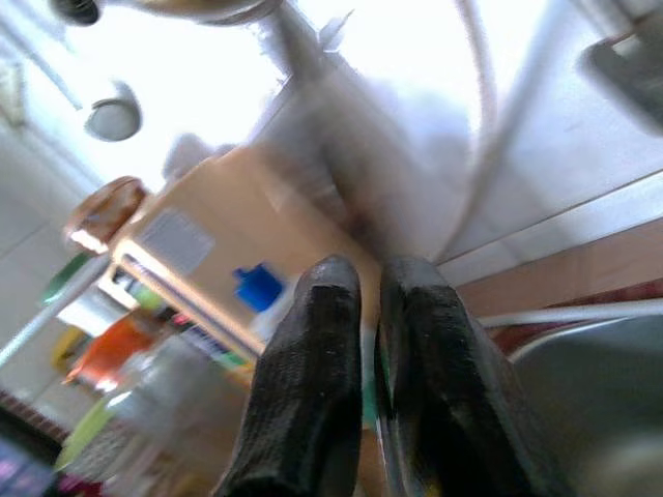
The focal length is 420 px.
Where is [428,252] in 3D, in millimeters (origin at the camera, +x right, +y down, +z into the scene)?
(105, 11, 451)

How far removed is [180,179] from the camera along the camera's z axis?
1.153ft

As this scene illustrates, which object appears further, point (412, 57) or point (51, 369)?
point (51, 369)

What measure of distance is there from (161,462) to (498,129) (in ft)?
1.478

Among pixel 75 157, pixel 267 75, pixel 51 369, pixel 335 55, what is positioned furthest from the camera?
pixel 51 369

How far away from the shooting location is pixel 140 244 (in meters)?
0.318

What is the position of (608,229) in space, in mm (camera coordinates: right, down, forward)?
(230, -10, 342)

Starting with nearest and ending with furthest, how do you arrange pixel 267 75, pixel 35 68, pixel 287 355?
pixel 287 355
pixel 267 75
pixel 35 68

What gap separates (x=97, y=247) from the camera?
48.6 centimetres

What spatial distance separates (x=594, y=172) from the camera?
1.036ft

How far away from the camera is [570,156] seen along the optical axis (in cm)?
31.6

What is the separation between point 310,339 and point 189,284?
0.941 ft

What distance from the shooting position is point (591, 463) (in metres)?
0.362

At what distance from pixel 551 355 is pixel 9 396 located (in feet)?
3.146

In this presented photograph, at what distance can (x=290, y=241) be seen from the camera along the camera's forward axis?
15.48 inches

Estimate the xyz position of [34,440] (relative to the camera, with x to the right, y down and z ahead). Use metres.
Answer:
(-0.588, 0.394, 0.811)

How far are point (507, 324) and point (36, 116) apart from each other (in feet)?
2.316

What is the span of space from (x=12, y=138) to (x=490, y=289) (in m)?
0.804

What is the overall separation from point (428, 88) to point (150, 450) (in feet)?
1.444

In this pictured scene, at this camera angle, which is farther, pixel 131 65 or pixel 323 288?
pixel 131 65

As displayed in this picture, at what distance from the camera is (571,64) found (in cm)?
27.5

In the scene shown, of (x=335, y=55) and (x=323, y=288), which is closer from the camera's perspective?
(x=323, y=288)

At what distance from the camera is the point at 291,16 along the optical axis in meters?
0.349
